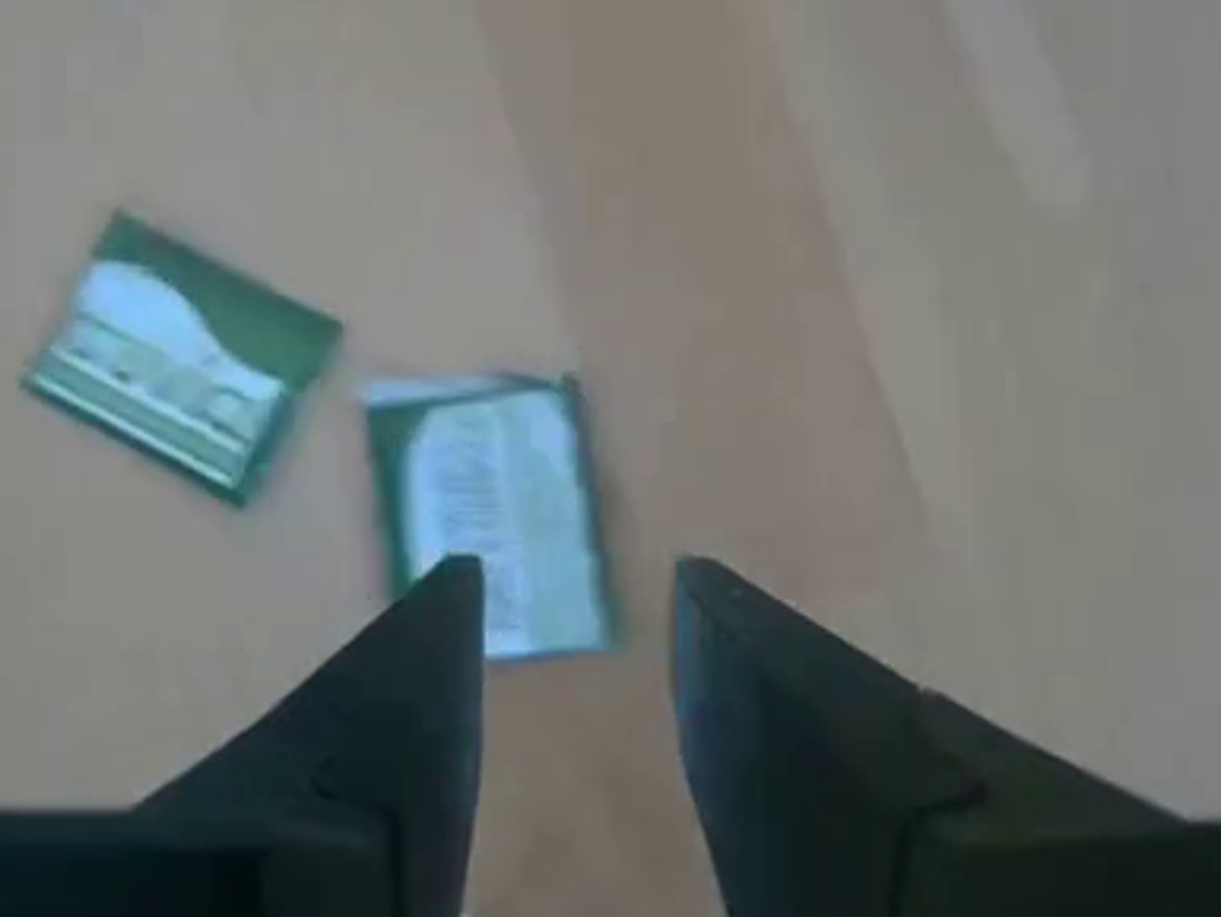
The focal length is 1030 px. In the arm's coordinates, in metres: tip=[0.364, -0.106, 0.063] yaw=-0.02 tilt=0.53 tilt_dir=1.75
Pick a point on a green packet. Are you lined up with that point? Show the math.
Green packet: at (493, 502)
Spot straight below the gripper: (579, 628)
Gap right in the picture: about -0.015 m
Gap up in the picture: about 0.022 m
Picture right, in the arm's axes = (cos(yaw), sin(yaw)) = (cos(-0.02), sin(-0.02)) = (1.000, -0.020)
Picture up, in the arm's axes = (-sin(yaw), cos(yaw)) = (0.020, 1.000)
Move = gap right * picture right + gap up * picture up = -0.015 * (1.000, -0.020) + 0.022 * (0.020, 1.000) = (-0.015, 0.022) m
Target = tip + move = (0.364, -0.106) + (-0.015, 0.022) = (0.349, -0.084) m
Distance to move = sqrt((-0.015)^2 + 0.022^2) = 0.027 m
Lined up (within 0.02 m)? 0.027 >= 0.02, so no
